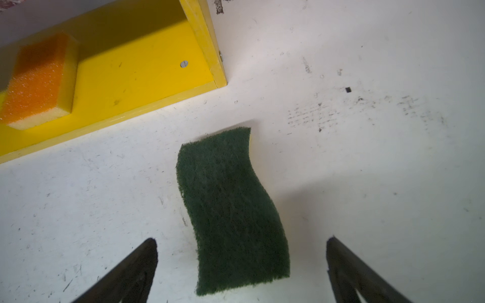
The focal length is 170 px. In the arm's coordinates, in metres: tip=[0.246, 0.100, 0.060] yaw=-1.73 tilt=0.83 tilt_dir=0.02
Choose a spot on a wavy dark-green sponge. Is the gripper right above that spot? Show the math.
Wavy dark-green sponge: pixel (231, 209)
Where the gripper would land: (248, 238)
Error right in the image ~ -0.013 m
Error up in the image ~ 0.019 m
Image right, in the arm's axes = (cos(yaw), sin(yaw)) = (cos(-1.73), sin(-1.73)) = (-0.159, -0.987)
Image up, in the arm's axes = (-sin(yaw), cos(yaw)) = (0.987, -0.159)
Move = error right * image right + error up * image up = -0.013 * (-0.159, -0.987) + 0.019 * (0.987, -0.159) = (0.021, 0.010) m
Target = tip + move = (0.246, 0.100) + (0.021, 0.010) = (0.267, 0.110) m
Distance to move = sqrt(0.021**2 + 0.010**2) = 0.023 m
Lined up (within 0.02 m)? 0.023 >= 0.02, so no
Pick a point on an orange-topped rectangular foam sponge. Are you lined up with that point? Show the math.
Orange-topped rectangular foam sponge: pixel (41, 67)
Where the gripper would land: (248, 238)
Error right in the image ~ -0.250 m
Error up in the image ~ 0.175 m
Image right, in the arm's axes = (cos(yaw), sin(yaw)) = (cos(-1.73), sin(-1.73)) = (-0.159, -0.987)
Image up, in the arm's axes = (-sin(yaw), cos(yaw)) = (0.987, -0.159)
Move = error right * image right + error up * image up = -0.250 * (-0.159, -0.987) + 0.175 * (0.987, -0.159) = (0.212, 0.219) m
Target = tip + move = (0.246, 0.100) + (0.212, 0.219) = (0.458, 0.319) m
Distance to move = sqrt(0.212**2 + 0.219**2) = 0.305 m
Lined up (within 0.02 m)? 0.305 >= 0.02, so no
